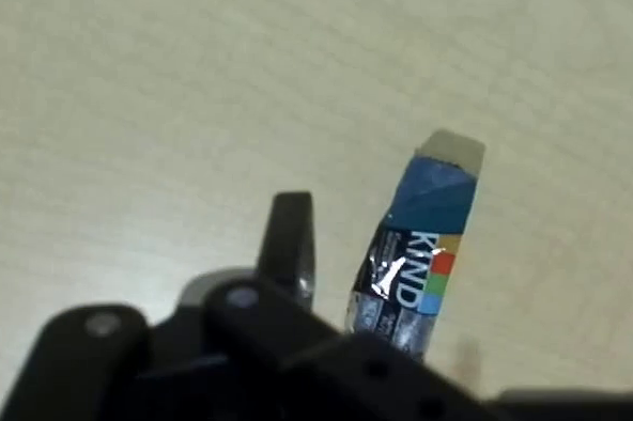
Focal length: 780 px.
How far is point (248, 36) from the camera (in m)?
0.323
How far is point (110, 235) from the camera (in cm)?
33.8
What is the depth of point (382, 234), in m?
0.336
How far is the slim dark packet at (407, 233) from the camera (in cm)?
32.7
